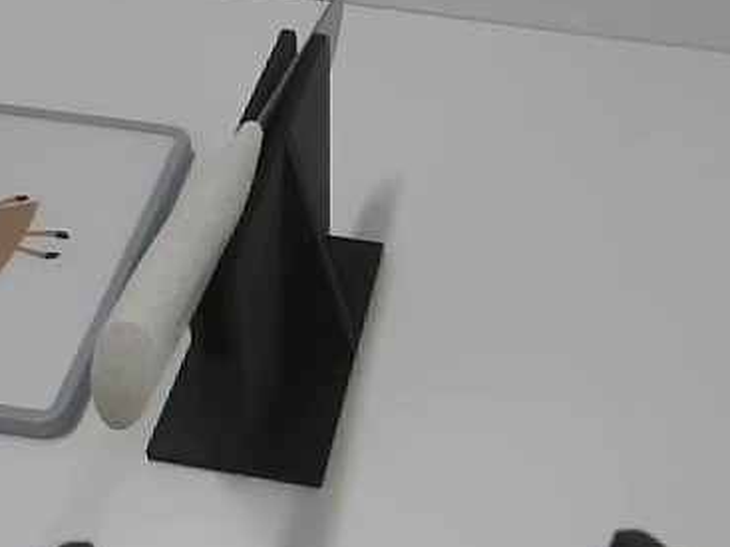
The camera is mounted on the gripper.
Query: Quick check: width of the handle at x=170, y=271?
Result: Roughly 2.1cm.
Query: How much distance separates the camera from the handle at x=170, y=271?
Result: The handle at x=170, y=271 sits about 28.6cm away.
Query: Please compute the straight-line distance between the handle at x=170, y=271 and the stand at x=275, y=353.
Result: Around 13.4cm.
